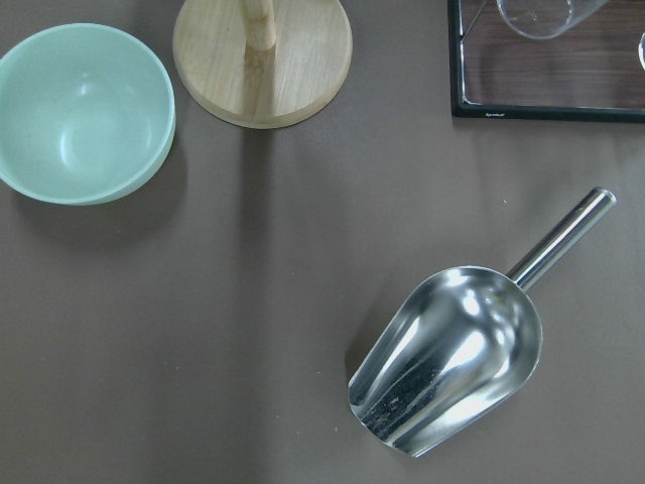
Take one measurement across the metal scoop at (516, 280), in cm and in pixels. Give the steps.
Actual size ≈ 23.7 cm
Edge pixels: (381, 439), (595, 189)
Size in pixels = sqrt((595 - 381)^2 + (439 - 189)^2) = 329 px
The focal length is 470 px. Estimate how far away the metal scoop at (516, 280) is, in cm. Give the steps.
Distance from the camera = focal length * actual size / size in pixels = 470 * 23.7 / 329 = 33.9 cm
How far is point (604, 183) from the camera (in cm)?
39.0
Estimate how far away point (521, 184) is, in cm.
38.6
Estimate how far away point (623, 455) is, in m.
0.351
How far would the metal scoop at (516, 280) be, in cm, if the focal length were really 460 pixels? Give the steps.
Distance from the camera = focal length * actual size / size in pixels = 460 * 23.7 / 329 = 33.1 cm
